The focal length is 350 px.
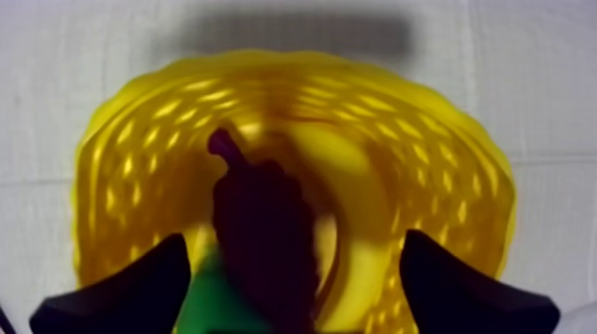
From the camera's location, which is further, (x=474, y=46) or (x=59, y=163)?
(x=474, y=46)

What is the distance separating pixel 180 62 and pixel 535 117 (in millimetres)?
264

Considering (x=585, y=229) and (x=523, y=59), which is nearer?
(x=523, y=59)

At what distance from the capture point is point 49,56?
0.607 ft

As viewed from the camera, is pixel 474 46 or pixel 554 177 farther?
pixel 554 177

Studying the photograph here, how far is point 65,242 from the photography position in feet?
0.669

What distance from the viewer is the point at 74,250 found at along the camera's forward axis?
0.670 ft

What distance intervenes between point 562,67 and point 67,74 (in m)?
0.387

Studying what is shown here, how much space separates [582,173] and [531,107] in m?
0.093

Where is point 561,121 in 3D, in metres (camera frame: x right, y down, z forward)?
(0.215, -0.040, 0.235)

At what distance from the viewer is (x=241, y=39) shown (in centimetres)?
20.0

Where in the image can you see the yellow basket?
(443, 186)

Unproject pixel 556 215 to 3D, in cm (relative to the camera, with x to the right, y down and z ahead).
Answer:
(21.9, 4.1, 24.6)

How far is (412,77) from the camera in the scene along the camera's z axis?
215 millimetres

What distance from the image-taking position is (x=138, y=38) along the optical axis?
0.632 feet

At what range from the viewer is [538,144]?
23.4 cm

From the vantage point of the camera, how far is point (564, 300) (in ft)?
0.859
